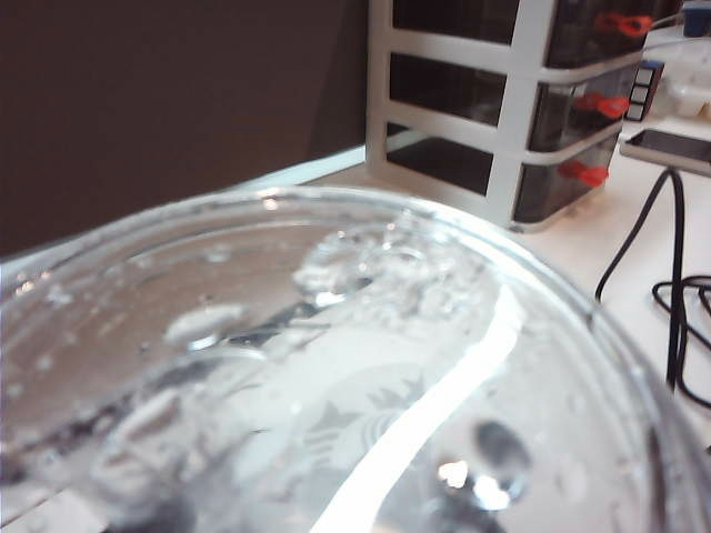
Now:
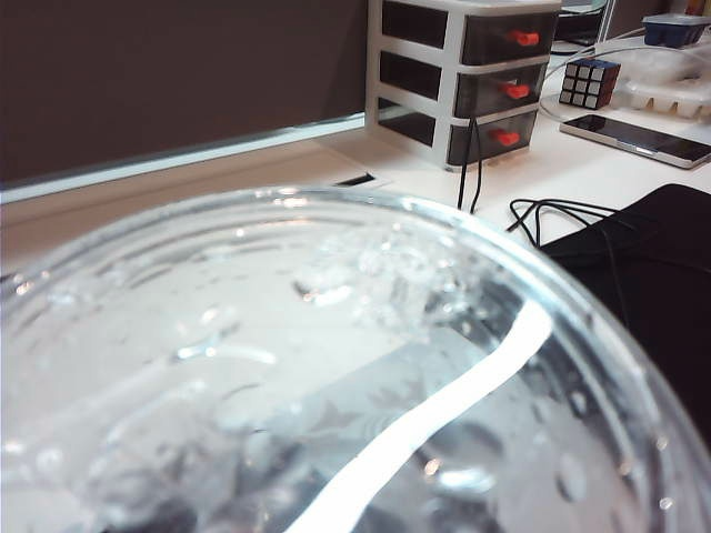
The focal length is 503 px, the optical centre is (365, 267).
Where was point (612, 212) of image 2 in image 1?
out of view
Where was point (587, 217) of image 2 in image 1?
out of view
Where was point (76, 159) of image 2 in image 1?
out of view
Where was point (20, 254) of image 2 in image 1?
out of view
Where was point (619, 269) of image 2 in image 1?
out of view
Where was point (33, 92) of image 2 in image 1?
out of view
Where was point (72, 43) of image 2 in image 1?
out of view
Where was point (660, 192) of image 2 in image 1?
out of view
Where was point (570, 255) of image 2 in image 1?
out of view
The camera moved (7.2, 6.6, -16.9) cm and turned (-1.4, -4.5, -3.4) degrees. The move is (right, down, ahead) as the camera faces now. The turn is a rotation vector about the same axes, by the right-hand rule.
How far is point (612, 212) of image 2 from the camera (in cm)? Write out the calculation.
In image 1: out of view, so can't triangulate
Depth by eye ≈ 46.9 cm
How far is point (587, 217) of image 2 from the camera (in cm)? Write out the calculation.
In image 1: out of view, so can't triangulate
Depth by eye ≈ 46.0 cm
